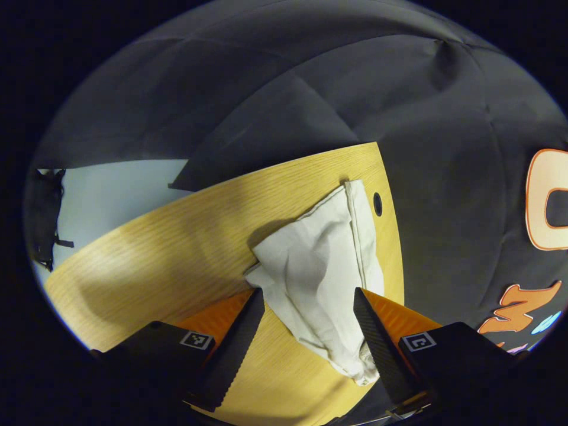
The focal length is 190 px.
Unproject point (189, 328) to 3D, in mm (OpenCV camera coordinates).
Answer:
(-52, 67, 73)

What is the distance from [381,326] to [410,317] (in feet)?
0.066

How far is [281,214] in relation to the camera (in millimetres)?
164

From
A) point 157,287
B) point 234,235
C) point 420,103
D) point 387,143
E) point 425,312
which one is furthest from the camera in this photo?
point 425,312

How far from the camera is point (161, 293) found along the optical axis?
0.089 m

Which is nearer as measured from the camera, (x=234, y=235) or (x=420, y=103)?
(x=234, y=235)

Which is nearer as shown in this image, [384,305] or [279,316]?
[384,305]

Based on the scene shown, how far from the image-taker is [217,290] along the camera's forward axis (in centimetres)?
11.5

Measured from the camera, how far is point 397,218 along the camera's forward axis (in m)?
0.394

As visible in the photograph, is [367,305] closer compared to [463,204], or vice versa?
[367,305]

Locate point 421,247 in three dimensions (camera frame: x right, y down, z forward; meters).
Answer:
(0.341, 0.097, 0.376)

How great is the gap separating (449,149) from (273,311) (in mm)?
403

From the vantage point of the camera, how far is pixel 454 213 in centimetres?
27.7

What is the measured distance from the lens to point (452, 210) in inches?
10.99

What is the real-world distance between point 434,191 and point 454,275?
27.8cm

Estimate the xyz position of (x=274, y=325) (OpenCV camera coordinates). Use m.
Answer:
(-0.011, 0.110, 0.138)

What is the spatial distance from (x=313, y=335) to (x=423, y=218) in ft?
1.202

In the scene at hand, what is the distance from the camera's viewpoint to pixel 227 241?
0.127 m

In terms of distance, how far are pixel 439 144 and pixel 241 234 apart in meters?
0.377

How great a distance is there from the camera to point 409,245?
0.401 m

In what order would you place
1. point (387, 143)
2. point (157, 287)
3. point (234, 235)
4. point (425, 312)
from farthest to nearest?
point (425, 312)
point (387, 143)
point (234, 235)
point (157, 287)

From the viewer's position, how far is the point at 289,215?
17.0cm

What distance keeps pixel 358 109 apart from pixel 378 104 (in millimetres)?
49
